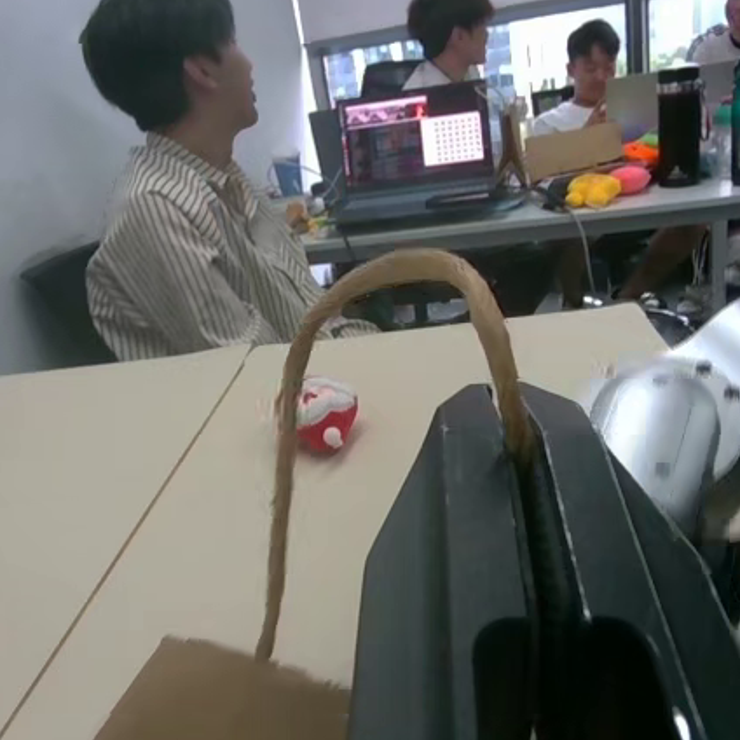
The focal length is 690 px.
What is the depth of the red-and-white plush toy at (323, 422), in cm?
54.8
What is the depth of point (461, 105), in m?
1.336
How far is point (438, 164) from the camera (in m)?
1.379
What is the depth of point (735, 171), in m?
1.195
